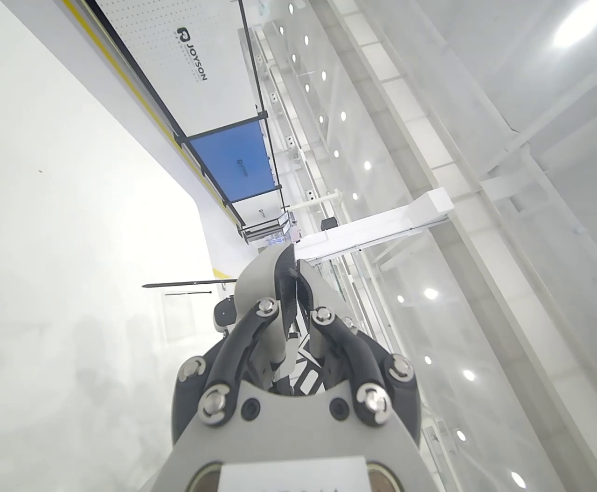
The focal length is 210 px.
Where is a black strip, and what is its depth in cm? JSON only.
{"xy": [262, 115], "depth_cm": 218.7}
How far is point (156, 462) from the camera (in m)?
0.255
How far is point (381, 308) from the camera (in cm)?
522.5
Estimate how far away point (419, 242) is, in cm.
357.9
